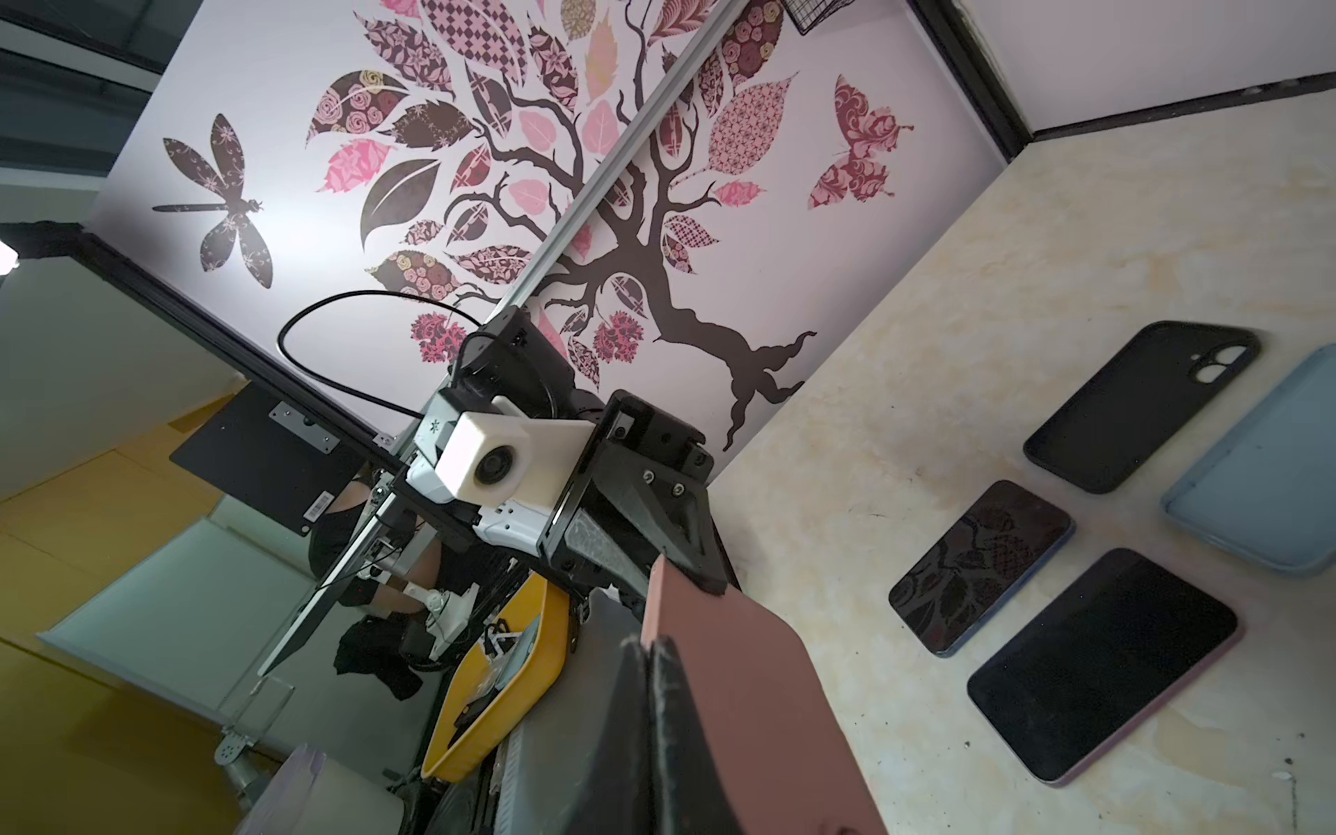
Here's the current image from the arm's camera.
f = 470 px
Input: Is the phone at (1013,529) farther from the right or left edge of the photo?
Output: left
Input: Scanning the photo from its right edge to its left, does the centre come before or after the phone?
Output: after
